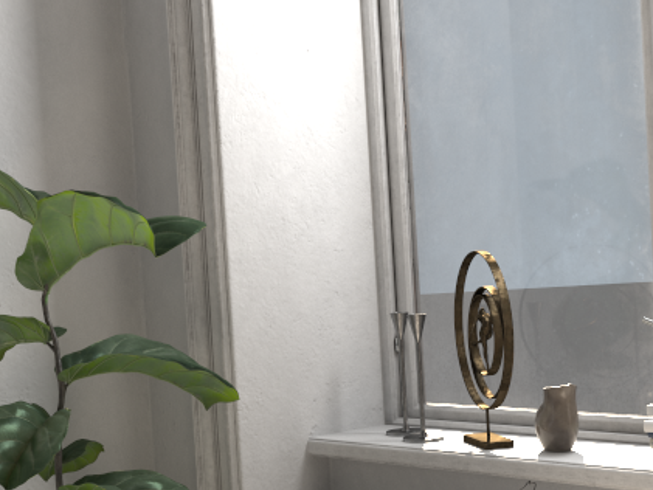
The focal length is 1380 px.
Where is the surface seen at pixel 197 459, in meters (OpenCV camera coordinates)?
(-0.30, 0.50, 3.21)

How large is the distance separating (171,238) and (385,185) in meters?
0.94

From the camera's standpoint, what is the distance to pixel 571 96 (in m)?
3.03

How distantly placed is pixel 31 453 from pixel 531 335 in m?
1.18

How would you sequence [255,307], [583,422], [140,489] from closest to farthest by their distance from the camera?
[140,489], [583,422], [255,307]

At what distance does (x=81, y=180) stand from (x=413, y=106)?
83 cm

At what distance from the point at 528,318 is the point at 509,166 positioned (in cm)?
35

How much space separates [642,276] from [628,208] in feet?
0.49

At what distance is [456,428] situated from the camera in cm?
326

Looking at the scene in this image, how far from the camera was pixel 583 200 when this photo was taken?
3.01m

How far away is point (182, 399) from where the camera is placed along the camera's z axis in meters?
3.32

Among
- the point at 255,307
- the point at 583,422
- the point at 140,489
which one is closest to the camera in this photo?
the point at 140,489

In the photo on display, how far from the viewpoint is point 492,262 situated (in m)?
2.91

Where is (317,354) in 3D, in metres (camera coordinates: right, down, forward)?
(-0.02, 0.26, 3.32)

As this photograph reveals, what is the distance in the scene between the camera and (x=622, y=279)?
2936 mm

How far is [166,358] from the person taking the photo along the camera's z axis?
111 inches

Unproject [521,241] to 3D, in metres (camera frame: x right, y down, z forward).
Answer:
(0.45, -0.01, 3.15)

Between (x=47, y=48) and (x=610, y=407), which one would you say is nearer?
(x=610, y=407)

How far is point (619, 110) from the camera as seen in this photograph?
2927 mm

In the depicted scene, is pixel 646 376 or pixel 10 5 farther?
pixel 10 5

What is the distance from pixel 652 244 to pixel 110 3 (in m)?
1.45

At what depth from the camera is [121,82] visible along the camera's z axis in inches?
135

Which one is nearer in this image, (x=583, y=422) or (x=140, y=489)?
(x=140, y=489)
